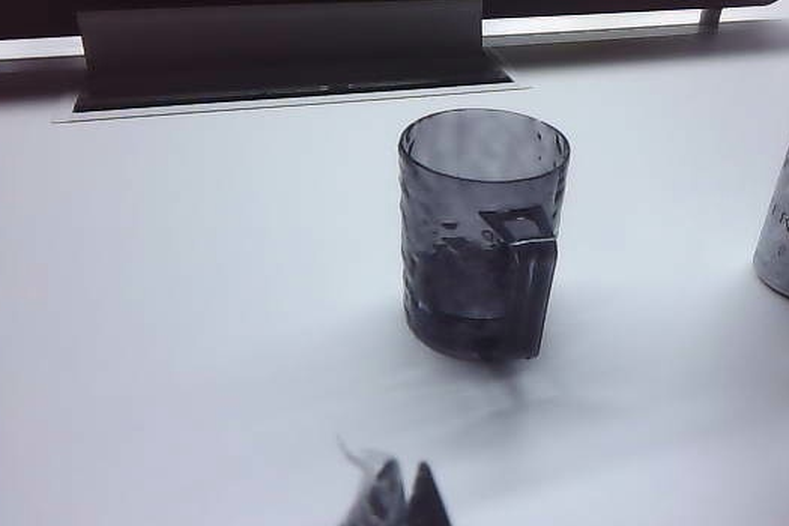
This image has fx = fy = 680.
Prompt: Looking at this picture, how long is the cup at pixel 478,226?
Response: 11.9 centimeters end to end.

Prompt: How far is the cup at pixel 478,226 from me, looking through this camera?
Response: Roughly 28.1 centimeters.

